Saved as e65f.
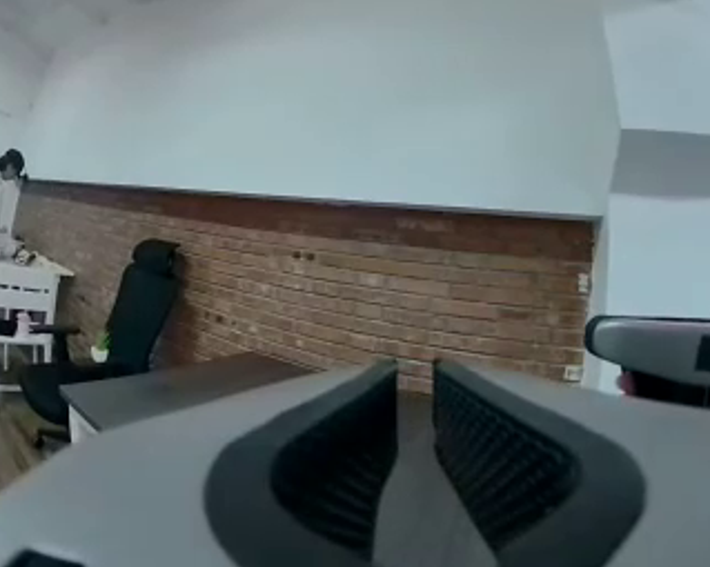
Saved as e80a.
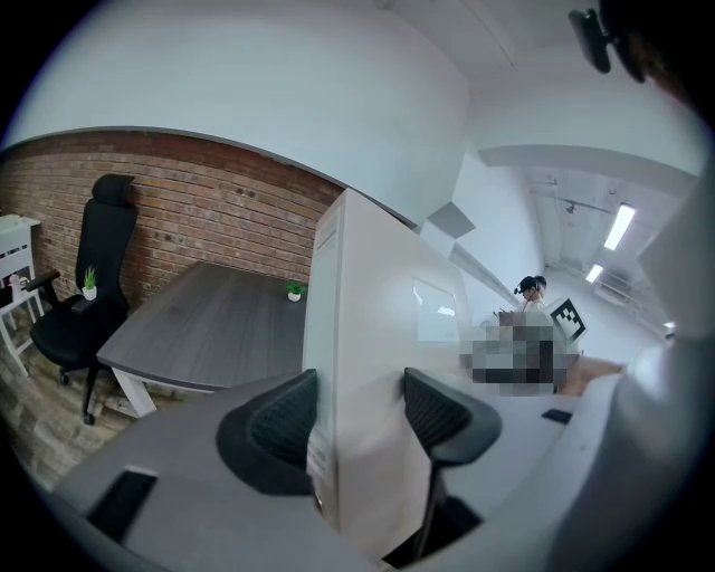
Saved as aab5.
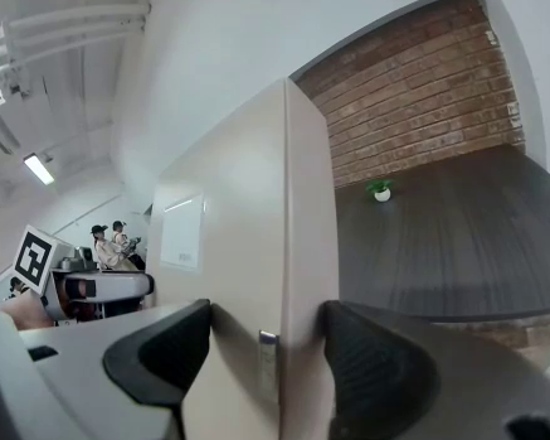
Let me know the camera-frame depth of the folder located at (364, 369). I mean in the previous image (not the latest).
0.09 m

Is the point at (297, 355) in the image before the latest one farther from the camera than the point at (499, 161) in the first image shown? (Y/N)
N

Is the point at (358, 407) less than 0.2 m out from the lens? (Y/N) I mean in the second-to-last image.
Y

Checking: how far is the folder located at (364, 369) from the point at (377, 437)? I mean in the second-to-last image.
0.04 m

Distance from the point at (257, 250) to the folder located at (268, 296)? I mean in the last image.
0.02 m

